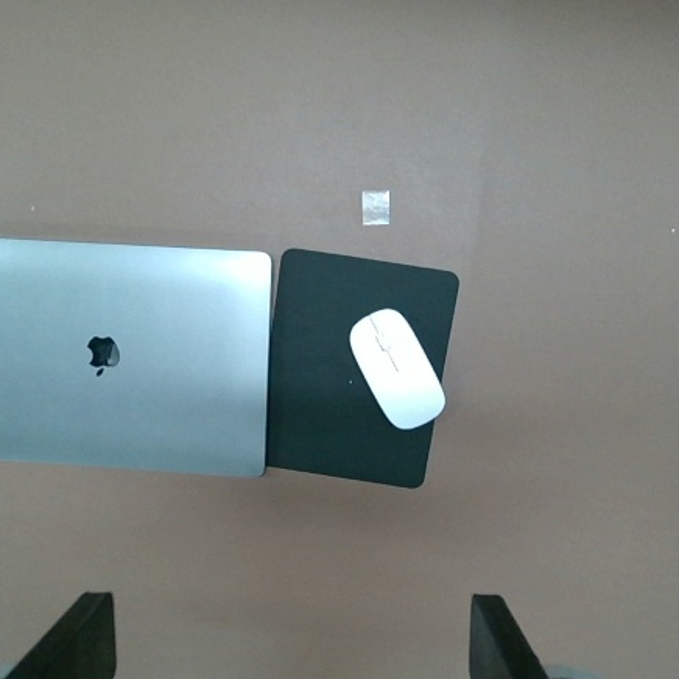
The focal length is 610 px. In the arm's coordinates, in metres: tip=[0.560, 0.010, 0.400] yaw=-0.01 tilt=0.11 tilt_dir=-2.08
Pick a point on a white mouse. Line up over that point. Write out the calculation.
White mouse: pixel (394, 365)
Spot straight below the gripper: (344, 365)
Gap right in the image ≈ 0.045 m
Gap up in the image ≈ 0.005 m
Image right, in the arm's axes = (cos(yaw), sin(yaw)) = (cos(-0.01), sin(-0.01)) = (1.000, -0.010)
Image up, in the arm's axes = (-sin(yaw), cos(yaw)) = (0.010, 1.000)
Move = gap right · image right + gap up · image up = 0.045 · (1.000, -0.010) + 0.005 · (0.010, 1.000) = (0.045, 0.005) m
New position = tip + move = (0.560, 0.010) + (0.045, 0.005) = (0.605, 0.015) m
Distance to move = √(0.045² + 0.005²) = 0.045 m
Lined up before the move (within 0.02 m)? 0.045 ≥ 0.02, so no
